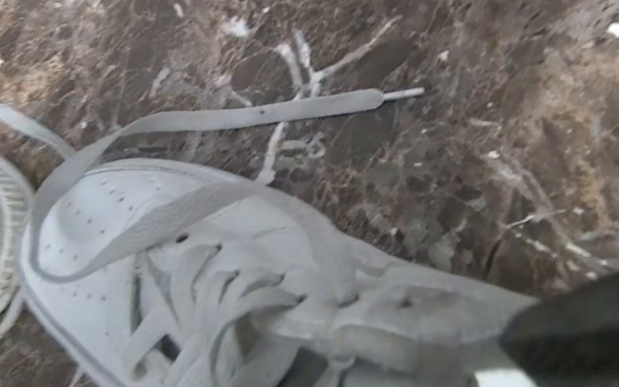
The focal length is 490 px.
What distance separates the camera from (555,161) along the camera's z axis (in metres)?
0.18

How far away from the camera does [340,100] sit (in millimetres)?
213

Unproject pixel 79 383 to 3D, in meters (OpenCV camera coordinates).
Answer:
(-0.105, 0.082, 0.244)

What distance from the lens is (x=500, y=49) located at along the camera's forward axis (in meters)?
0.19

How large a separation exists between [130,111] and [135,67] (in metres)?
0.02

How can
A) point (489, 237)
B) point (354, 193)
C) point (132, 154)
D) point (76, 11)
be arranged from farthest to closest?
point (76, 11) > point (132, 154) > point (354, 193) > point (489, 237)

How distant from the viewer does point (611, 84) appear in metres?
0.18

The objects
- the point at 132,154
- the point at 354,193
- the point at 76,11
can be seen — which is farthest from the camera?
the point at 76,11

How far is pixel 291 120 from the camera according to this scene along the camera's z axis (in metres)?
0.22

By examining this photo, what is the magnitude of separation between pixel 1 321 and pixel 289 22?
0.654 ft

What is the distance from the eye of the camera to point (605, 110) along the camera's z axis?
0.18 metres

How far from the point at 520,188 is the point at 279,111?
0.11 meters

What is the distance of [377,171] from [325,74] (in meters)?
0.05

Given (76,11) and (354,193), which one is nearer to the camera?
(354,193)

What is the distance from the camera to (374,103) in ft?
0.68

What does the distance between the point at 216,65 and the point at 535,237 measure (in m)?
0.16

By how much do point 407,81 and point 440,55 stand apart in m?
0.02

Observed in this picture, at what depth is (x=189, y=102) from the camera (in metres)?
0.24

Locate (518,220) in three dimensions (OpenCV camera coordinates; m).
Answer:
(0.082, 0.010, 0.184)

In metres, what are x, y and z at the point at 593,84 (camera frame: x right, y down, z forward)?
(0.112, -0.040, 0.179)

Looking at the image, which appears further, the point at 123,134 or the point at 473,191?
the point at 123,134

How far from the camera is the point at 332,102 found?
0.21 meters

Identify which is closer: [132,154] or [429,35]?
[429,35]
